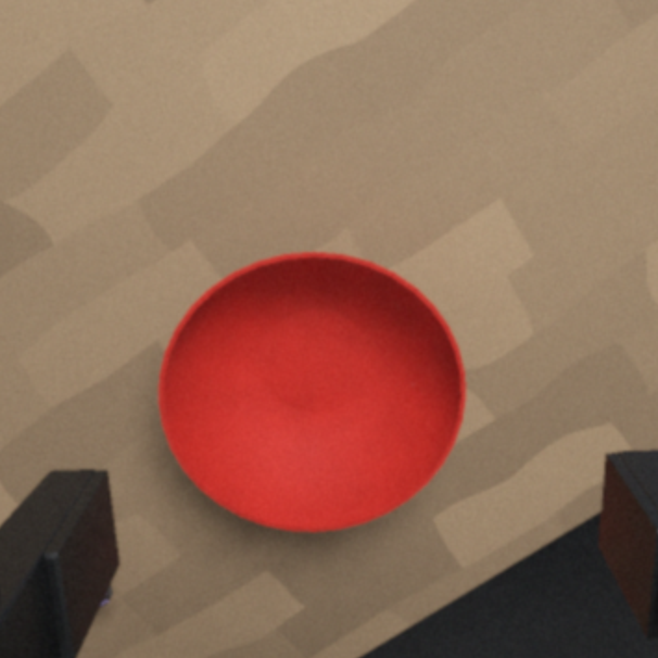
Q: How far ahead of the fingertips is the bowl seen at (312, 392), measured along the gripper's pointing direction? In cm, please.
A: 32.2
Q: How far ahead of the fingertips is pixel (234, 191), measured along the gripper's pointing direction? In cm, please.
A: 32.3
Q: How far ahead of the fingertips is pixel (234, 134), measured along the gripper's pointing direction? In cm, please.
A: 32.3
